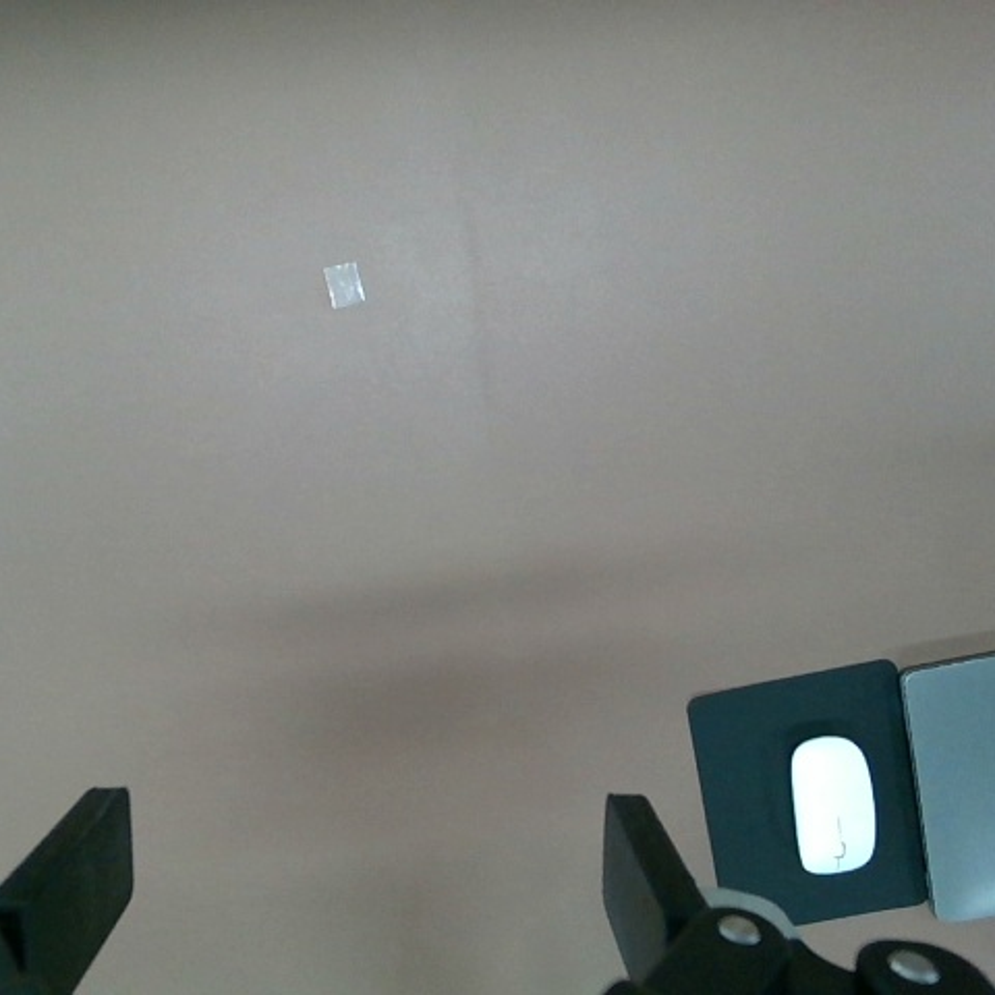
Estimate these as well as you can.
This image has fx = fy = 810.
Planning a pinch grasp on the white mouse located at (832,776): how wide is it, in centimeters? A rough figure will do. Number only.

6

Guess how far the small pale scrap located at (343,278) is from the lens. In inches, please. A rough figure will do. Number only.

23

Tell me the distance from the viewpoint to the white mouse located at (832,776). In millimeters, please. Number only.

617

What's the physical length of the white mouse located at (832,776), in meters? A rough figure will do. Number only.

0.11

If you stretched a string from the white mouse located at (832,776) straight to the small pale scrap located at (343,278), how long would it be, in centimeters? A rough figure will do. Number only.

53

